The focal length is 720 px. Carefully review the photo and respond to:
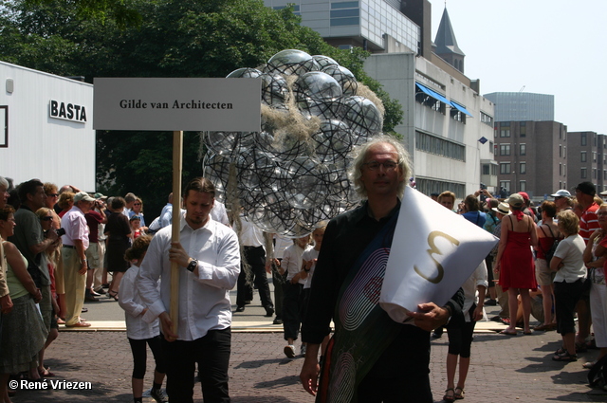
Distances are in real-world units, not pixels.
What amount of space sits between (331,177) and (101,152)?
28.9 m

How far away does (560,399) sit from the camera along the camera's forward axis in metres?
6.72

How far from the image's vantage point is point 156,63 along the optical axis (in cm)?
3123

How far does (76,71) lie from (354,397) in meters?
31.6

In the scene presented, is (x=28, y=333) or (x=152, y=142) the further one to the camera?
(x=152, y=142)

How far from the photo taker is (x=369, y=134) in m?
6.70

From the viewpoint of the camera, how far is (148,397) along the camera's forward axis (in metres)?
6.51

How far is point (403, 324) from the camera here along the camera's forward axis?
337 cm

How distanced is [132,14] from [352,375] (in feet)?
20.0

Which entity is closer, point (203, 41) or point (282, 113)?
point (282, 113)

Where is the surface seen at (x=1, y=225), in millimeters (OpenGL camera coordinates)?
(-2434, -191, -5777)

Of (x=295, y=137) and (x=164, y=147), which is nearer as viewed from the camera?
(x=295, y=137)

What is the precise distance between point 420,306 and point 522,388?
4.51 m

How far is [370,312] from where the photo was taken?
338 cm

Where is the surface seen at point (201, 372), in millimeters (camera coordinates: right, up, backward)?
(-673, -1127, -4734)

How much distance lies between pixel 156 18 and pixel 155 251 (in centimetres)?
2911

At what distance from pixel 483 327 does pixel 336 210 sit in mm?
4944

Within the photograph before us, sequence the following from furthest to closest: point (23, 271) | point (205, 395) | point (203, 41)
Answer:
point (203, 41) → point (23, 271) → point (205, 395)

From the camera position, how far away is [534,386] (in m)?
7.24

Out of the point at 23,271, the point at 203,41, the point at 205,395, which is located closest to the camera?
the point at 205,395

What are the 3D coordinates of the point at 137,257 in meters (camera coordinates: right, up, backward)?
(-1.50, -0.51, -6.50)

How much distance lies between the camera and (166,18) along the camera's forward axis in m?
31.5

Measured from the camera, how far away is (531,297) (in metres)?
11.0
